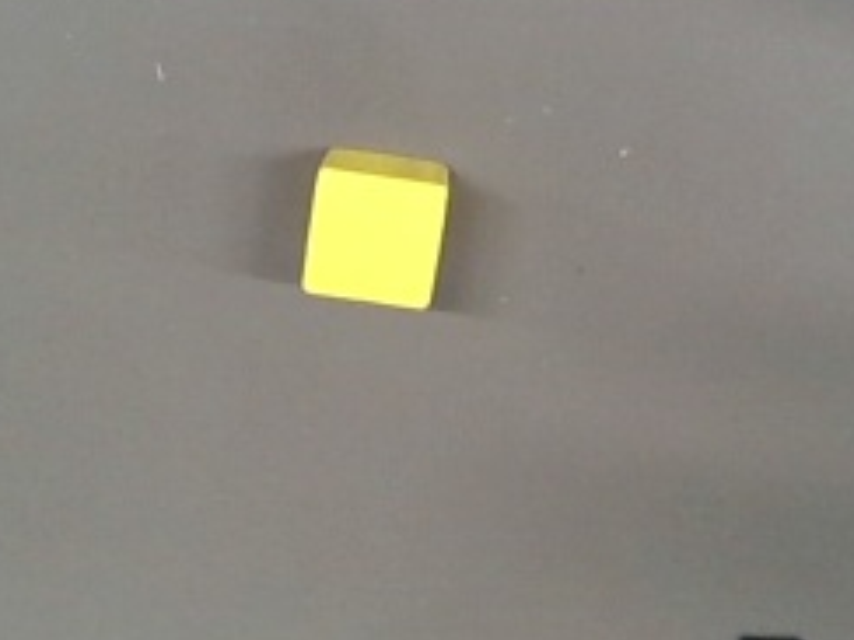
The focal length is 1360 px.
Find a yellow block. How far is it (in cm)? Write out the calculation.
Pixel: (379, 204)
Endpoints: (313, 218), (438, 239)
Span in the image = sqrt((438 - 313)^2 + (239 - 218)^2) = 127 px
Actual span ≈ 4.7 cm
Depth = focal length * actual span / span in the image = 1360 * 4.7 / 127 = 50.3 cm
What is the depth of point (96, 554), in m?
0.59
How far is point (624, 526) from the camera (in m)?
0.59
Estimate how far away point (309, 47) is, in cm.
54.8
